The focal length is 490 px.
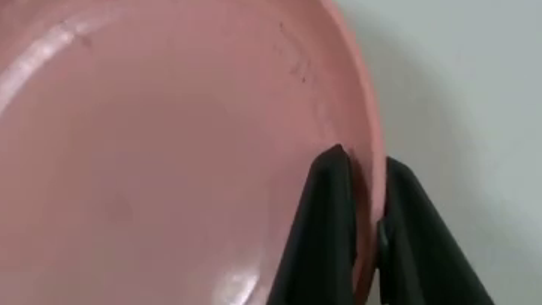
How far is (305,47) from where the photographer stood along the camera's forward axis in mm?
143

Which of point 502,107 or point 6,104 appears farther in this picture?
point 6,104

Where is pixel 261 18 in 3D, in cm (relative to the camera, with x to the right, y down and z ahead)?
(-0.2, -4.0, 15.2)

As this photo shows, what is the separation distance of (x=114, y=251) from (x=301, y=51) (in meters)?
0.086

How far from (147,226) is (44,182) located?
43 mm

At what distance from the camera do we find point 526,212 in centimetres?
13.1

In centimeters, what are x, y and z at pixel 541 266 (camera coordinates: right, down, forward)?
(7.4, 3.1, 12.4)

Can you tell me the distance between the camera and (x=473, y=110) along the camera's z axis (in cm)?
14.6

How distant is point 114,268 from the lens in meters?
0.161

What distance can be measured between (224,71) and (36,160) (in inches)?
2.92

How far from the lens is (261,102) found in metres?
0.150

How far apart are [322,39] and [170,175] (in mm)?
64

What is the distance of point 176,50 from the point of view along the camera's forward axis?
16.6 cm

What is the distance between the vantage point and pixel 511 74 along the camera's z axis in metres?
0.148

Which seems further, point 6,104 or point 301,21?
point 6,104

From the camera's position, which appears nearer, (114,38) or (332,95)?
(332,95)

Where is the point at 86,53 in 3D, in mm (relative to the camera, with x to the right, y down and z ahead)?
(-63, -34, 180)

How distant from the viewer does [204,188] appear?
155 millimetres

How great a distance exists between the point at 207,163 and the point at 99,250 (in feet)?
0.151

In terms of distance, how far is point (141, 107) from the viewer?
169mm

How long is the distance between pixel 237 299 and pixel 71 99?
0.301 feet
